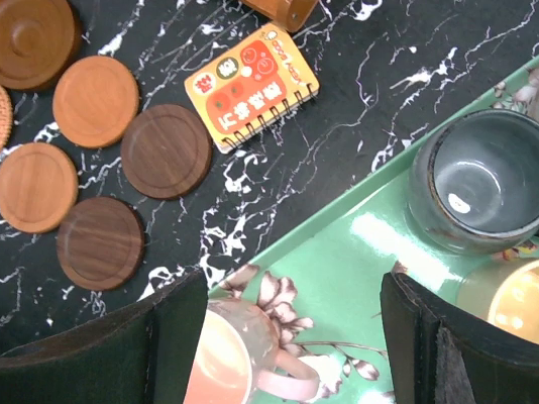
1. What is the depth value of the pink mug at column 231, row 325?
25.8 cm
2. gripper aperture needed for the small orange patterned card?
10.3 cm
3. Camera-to-small orange patterned card range?
34.9 cm
